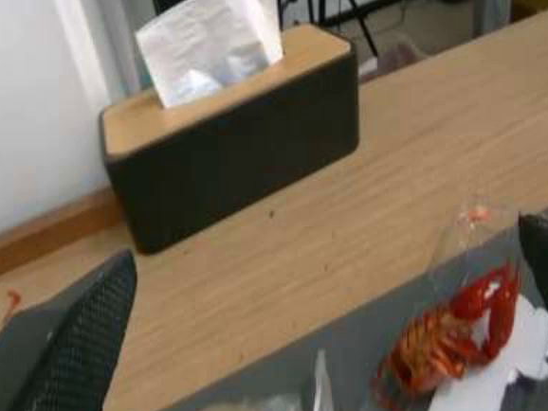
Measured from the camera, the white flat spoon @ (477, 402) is 25.9 cm away.
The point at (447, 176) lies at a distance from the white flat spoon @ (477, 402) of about 19.2 cm.
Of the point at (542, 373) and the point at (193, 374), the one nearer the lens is the point at (542, 373).
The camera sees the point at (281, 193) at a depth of 44.2 cm.
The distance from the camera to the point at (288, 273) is 37.1 cm.
